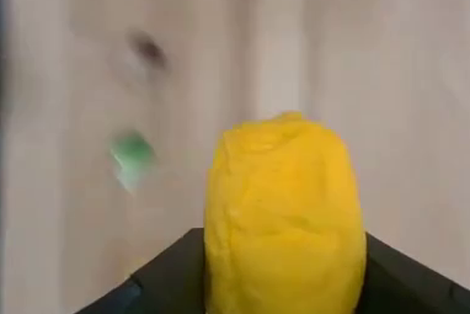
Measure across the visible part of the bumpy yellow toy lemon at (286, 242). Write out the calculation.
True size ~ 3.5 cm
Endpoints: (206, 246), (364, 240)
Size in pixels = sqrt((364 - 206)**2 + (246 - 240)**2) = 158 px
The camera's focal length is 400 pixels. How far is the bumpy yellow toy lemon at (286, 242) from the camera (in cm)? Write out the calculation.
Distance from the camera = focal length * true size / size in pixels = 400 * 3.5 / 158 = 8.9 cm
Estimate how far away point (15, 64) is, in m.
0.290
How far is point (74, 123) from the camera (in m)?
0.292
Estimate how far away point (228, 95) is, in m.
0.294
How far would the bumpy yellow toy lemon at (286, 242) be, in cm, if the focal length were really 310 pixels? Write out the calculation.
Distance from the camera = focal length * true size / size in pixels = 310 * 3.5 / 158 = 6.9 cm
